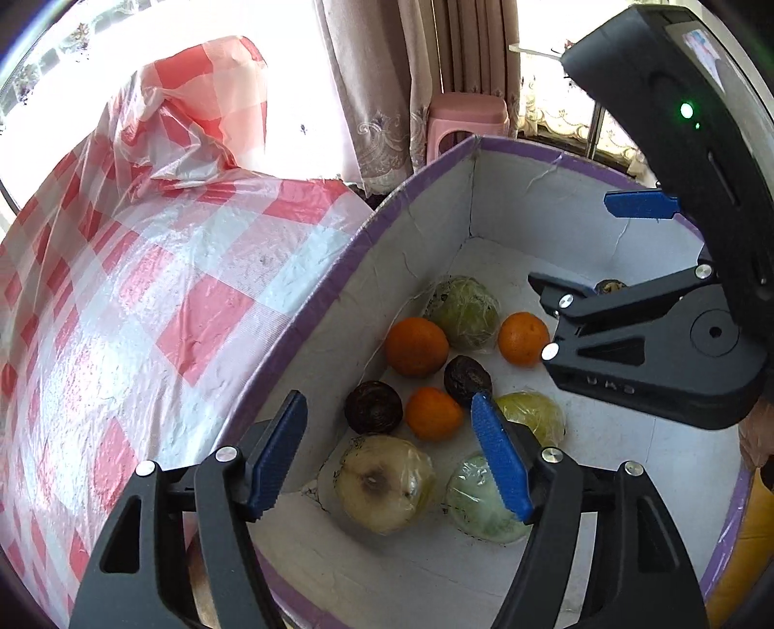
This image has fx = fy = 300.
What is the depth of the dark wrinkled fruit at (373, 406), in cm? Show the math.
True size ~ 4.0 cm
Edges: (344, 408), (402, 405)
Size in the image = sqrt((402 - 344)**2 + (408 - 405)**2) = 58 px
Distance = focal length * true size / size in the image = 300 * 4.0 / 58 = 20.7 cm
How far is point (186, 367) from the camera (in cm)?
12.9
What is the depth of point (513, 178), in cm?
22.1
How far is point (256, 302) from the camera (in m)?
0.14
